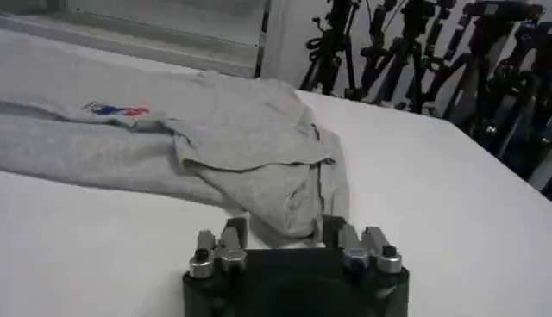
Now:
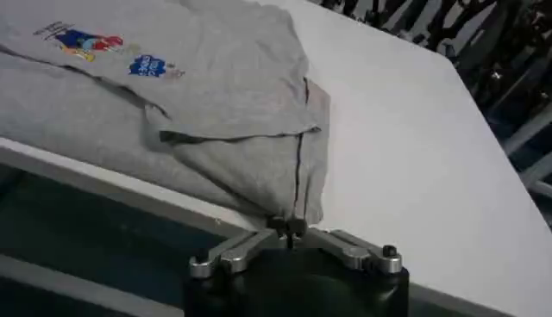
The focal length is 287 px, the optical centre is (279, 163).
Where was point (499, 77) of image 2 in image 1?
[494, 130]
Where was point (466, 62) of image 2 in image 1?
[454, 120]
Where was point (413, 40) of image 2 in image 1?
[396, 107]
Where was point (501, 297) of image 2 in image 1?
out of view
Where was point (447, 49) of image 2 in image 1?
[430, 111]
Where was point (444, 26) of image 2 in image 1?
[422, 91]
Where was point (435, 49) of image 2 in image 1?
[422, 113]
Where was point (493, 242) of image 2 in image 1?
out of view
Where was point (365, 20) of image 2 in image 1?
[345, 97]
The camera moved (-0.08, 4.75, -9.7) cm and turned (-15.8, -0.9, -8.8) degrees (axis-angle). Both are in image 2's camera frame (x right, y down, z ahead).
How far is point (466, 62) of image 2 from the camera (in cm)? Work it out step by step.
In image 1: (454, 120)
Lens distortion: small
Without the rotation = (454, 120) rotated by (15.8, 0.9, 8.8) degrees = (484, 64)
Disparity in x = 484 - 466 = 18 px
Pixels from centre = 484 - 279 = 205 px
Depth = (focal length * move right - pixels from centre * move ahead) / disparity = (287 * (-0.08) - 205 * (-9.7)) / 18 = (-22.96 - (-1988.5)) / 18 = 1965.54 / 18 = 109.2 cm
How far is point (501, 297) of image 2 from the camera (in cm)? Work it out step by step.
In image 1: out of view, so can't triangulate
Estimated depth ≈ 26.0 cm
